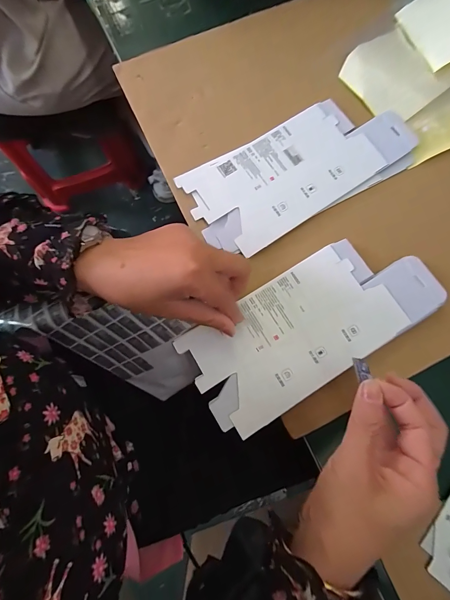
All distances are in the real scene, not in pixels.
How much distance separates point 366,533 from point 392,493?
31 millimetres

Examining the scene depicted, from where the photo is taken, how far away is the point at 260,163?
36.6 centimetres

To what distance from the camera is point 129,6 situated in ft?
1.322

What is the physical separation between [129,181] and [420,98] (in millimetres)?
935

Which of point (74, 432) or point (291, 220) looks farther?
point (291, 220)

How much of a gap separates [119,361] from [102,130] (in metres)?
0.906

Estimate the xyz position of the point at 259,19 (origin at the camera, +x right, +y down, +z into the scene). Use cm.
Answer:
(4.8, -39.1, 39.8)

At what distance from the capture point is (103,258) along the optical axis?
0.862ft

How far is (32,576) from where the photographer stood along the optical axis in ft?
0.637

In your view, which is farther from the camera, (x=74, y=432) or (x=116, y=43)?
(x=116, y=43)

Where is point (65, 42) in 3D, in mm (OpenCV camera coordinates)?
(-309, -501, 574)

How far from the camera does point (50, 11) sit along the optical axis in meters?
0.556

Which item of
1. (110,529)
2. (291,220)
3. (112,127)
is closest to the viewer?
(110,529)

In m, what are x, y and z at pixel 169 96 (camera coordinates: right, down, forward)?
(-0.070, -0.261, 0.379)

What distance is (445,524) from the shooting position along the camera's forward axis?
325 mm

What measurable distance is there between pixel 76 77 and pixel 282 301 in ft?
2.026

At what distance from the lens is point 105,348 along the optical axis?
35.9 cm

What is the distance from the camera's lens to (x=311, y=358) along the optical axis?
32.9cm

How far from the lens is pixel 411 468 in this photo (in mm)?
229

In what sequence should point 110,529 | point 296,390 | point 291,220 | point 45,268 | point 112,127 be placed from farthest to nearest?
point 112,127
point 291,220
point 296,390
point 45,268
point 110,529

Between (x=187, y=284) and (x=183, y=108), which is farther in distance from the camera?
(x=183, y=108)

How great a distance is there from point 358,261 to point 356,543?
0.825 ft

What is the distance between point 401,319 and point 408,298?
0.025 meters
